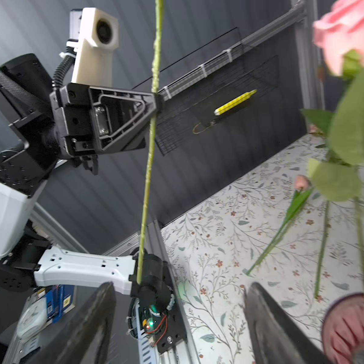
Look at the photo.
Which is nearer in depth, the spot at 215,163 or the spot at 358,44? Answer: The spot at 358,44.
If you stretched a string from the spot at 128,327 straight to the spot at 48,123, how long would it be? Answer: 49.7 cm.
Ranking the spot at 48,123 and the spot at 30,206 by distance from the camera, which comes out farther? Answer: The spot at 30,206.
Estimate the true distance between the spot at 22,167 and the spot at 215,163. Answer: 60.8 cm.
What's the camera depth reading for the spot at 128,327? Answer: 52.9 cm.
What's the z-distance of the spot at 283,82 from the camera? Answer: 71.9 cm.
